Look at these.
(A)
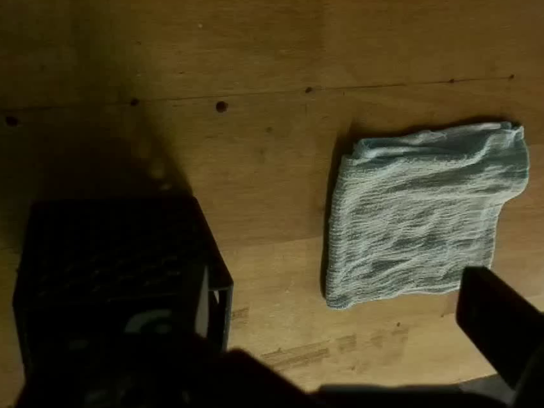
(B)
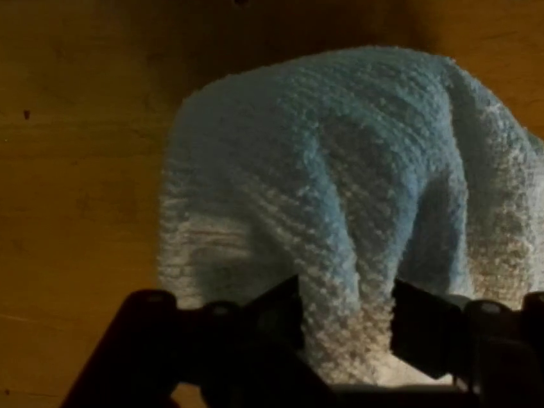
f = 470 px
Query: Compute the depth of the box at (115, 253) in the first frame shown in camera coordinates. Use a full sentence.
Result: The box at (115, 253) in the first frame shown has a depth from the camera of 12.4 in.
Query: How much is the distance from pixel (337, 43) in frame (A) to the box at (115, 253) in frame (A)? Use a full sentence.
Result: Between pixel (337, 43) in frame (A) and the box at (115, 253) in frame (A), the distance is 9.7 in.
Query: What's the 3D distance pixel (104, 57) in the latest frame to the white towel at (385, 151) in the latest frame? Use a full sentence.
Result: The 3D distance between pixel (104, 57) in the latest frame and the white towel at (385, 151) in the latest frame comes to 9.2 in.
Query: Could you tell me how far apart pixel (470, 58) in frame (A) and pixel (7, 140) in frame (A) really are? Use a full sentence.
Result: Going straight from pixel (470, 58) in frame (A) to pixel (7, 140) in frame (A) covers 16.0 in.
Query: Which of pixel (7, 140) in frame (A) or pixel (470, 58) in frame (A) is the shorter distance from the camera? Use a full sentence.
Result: Of pixel (7, 140) in frame (A) and pixel (470, 58) in frame (A), the camera is closer to pixel (7, 140) in frame (A).
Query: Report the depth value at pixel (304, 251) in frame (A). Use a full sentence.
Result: Pixel (304, 251) in frame (A) is at a depth of 19.5 in.
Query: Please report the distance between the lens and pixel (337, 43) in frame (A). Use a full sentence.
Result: From where the picture was taken, pixel (337, 43) in frame (A) is about 15.7 in away.
